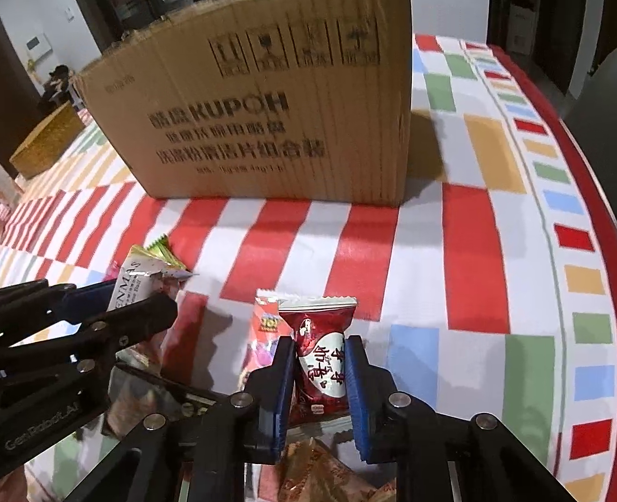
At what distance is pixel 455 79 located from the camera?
0.299 meters

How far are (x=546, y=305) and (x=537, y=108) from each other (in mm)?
275

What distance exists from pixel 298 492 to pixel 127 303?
12.3 centimetres

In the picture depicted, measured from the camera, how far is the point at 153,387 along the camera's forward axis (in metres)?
0.140

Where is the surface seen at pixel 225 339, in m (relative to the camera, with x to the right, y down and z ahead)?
(-0.052, 0.054, 0.170)

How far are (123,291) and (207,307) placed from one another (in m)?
0.065

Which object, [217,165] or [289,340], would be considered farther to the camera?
[217,165]

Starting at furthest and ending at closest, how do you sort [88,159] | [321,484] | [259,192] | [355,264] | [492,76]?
[88,159]
[492,76]
[259,192]
[355,264]
[321,484]

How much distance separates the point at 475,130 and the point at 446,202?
11.1 centimetres

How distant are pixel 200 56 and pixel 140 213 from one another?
187 millimetres

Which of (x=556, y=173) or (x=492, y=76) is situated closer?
(x=556, y=173)

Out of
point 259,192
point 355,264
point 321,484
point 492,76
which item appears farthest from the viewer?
point 492,76

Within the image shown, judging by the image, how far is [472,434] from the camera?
0.059 m

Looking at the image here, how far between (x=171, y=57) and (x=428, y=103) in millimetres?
258

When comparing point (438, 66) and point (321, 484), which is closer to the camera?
point (321, 484)

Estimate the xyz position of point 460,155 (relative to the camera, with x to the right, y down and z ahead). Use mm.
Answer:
(130, -84, 219)

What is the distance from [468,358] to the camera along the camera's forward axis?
13.6 centimetres

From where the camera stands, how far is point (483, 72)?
0.310 meters

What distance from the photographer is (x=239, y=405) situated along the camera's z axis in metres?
0.074

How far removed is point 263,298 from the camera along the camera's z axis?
17.2 cm

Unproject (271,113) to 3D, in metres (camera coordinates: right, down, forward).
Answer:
(-0.021, -0.077, 0.150)

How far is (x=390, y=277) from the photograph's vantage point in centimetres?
17.2

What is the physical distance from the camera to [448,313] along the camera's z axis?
152 millimetres
